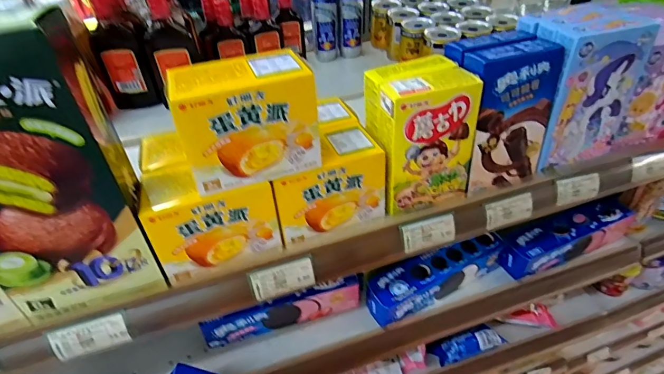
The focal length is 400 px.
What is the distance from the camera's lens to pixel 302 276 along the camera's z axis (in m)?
0.389

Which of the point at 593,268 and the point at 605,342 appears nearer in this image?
the point at 593,268

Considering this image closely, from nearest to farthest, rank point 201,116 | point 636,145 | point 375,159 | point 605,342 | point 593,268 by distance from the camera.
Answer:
point 201,116
point 375,159
point 636,145
point 593,268
point 605,342

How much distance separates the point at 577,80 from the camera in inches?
15.26

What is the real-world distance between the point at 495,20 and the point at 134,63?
64.2 centimetres

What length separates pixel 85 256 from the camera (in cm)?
31.6

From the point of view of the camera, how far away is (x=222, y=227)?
0.349 meters

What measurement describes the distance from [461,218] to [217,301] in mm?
266

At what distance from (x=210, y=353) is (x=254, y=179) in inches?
12.17

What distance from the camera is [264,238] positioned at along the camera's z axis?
373mm

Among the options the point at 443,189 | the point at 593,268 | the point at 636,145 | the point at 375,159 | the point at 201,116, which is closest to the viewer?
the point at 201,116

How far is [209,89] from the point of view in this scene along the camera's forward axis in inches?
11.26

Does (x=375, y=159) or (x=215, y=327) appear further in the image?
(x=215, y=327)

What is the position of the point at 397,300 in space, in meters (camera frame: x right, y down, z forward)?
(0.083, 0.144, 0.510)

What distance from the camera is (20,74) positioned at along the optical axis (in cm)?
23.6

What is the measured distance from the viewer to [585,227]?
599 millimetres

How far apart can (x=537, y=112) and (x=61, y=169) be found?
1.363 feet

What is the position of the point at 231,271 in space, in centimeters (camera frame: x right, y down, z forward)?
(-9.4, 7.9, 37.4)

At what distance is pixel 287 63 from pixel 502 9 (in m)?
0.730

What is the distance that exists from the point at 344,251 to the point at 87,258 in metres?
0.223

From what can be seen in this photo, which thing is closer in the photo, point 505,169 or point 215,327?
point 505,169

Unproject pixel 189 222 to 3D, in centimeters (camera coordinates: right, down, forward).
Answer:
(-11.9, 3.0, 33.4)

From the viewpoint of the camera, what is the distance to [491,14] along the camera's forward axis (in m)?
0.758
